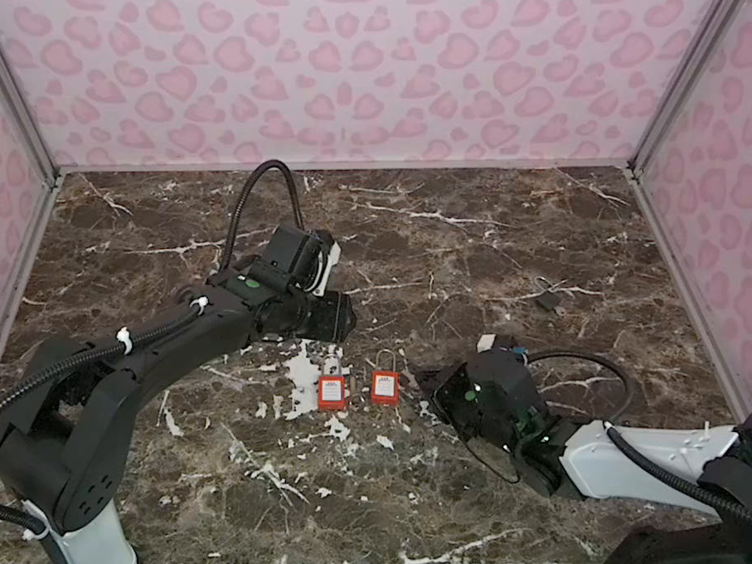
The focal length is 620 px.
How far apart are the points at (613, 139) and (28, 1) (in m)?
1.090
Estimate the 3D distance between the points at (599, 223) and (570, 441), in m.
0.599
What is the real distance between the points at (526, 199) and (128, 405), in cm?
91.5
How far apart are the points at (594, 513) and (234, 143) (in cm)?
85.9
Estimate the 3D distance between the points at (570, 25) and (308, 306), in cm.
66.9
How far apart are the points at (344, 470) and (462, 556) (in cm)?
18.1
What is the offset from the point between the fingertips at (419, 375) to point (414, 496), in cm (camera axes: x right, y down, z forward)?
-1.7, 14.7, -6.6
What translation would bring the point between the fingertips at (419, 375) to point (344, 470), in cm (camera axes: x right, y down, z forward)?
-11.1, 12.1, -4.4
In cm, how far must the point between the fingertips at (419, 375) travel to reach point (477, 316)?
17.3
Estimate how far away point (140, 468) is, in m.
0.864
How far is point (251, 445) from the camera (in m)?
0.882
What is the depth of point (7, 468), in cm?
48.0
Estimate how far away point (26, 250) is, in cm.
116.5
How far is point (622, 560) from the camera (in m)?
0.649
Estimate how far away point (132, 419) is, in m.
0.487
